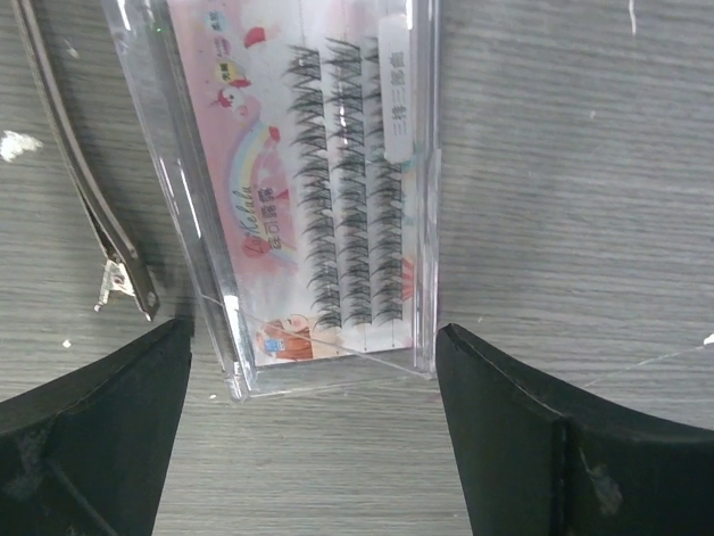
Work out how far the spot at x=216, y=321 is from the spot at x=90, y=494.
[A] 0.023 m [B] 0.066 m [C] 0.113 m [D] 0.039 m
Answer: [B] 0.066 m
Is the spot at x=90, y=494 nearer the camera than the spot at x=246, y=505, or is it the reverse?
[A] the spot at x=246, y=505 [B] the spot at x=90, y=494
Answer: [B] the spot at x=90, y=494
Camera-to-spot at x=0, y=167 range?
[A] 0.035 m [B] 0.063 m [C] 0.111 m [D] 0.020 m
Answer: [C] 0.111 m
